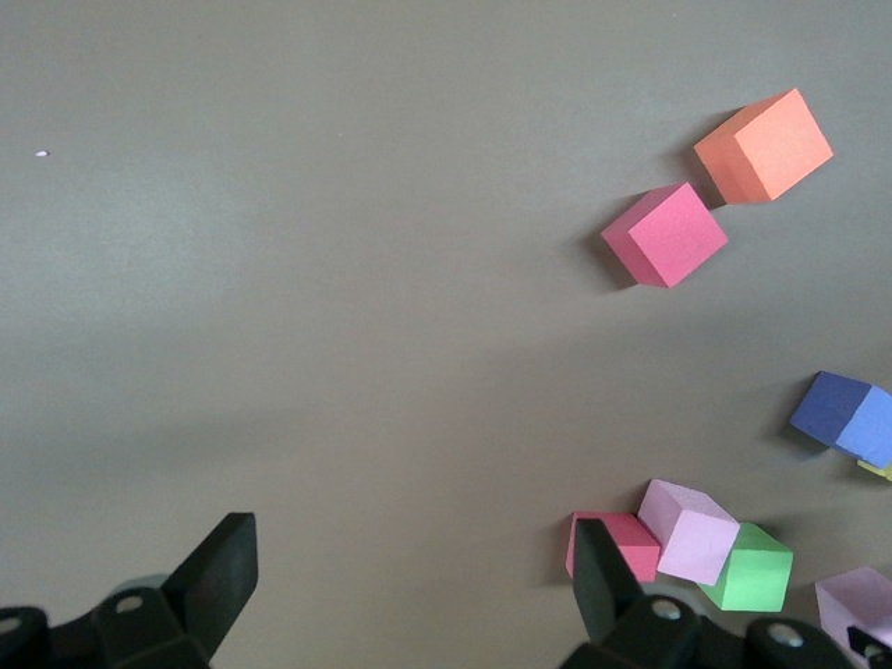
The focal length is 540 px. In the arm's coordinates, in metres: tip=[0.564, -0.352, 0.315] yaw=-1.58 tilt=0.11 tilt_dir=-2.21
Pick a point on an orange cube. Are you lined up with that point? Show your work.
Orange cube: pixel (770, 145)
Spot straight below the gripper: (406, 356)
Error right in the picture ~ 0.286 m
Error up in the picture ~ 0.167 m
Picture right, in the arm's axes = (cos(yaw), sin(yaw)) = (cos(-1.58), sin(-1.58)) = (-0.009, -1.000)
Picture up, in the arm's axes = (-sin(yaw), cos(yaw)) = (1.000, -0.009)
Move = error right * picture right + error up * picture up = 0.286 * (-0.009, -1.000) + 0.167 * (1.000, -0.009) = (0.164, -0.288) m
Target = tip + move = (0.564, -0.352) + (0.164, -0.288) = (0.728, -0.640) m
Length of the move = sqrt(0.164**2 + (-0.288)**2) = 0.331 m
Lined up (within 0.02 m)? 0.331 >= 0.02, so no
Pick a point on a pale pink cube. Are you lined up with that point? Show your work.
Pale pink cube: pixel (694, 530)
Spot straight below the gripper: (406, 356)
Error right in the picture ~ 0.247 m
Error up in the picture ~ -0.156 m
Picture right, in the arm's axes = (cos(yaw), sin(yaw)) = (cos(-1.58), sin(-1.58)) = (-0.009, -1.000)
Picture up, in the arm's axes = (-sin(yaw), cos(yaw)) = (1.000, -0.009)
Move = error right * picture right + error up * picture up = 0.247 * (-0.009, -1.000) + (-0.156) * (1.000, -0.009) = (-0.158, -0.246) m
Target = tip + move = (0.564, -0.352) + (-0.158, -0.246) = (0.406, -0.598) m
Length of the move = sqrt((-0.158)**2 + (-0.246)**2) = 0.292 m
Lined up (within 0.02 m)? 0.292 >= 0.02, so no
